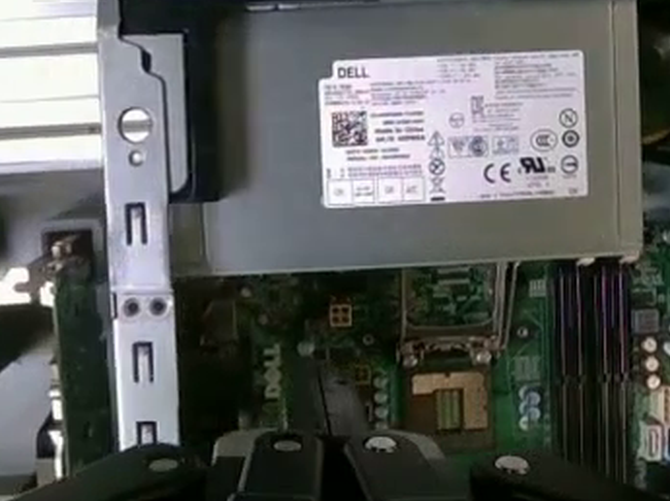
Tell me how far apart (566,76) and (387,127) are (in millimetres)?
54

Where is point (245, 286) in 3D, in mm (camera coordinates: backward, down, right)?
(-368, 17, -43)

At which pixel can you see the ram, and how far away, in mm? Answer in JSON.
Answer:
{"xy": [591, 367], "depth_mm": 385}

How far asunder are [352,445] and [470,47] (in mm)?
136

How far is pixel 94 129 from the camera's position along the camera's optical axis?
364 millimetres

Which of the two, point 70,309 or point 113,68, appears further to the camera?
point 70,309

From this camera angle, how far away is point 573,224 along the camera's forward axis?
232 millimetres

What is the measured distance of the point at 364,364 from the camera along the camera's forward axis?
1.231 ft

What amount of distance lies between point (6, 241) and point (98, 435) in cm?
10.9

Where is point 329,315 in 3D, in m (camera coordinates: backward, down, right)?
(-0.363, 0.030, -0.003)

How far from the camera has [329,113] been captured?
0.220 m

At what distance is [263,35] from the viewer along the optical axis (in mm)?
215

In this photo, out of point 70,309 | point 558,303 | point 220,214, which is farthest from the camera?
point 558,303

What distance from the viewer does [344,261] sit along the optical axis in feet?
0.744

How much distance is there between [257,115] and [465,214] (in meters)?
0.067

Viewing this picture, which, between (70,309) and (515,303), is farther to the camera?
(515,303)

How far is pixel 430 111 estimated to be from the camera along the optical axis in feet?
0.733

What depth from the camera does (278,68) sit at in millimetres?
217
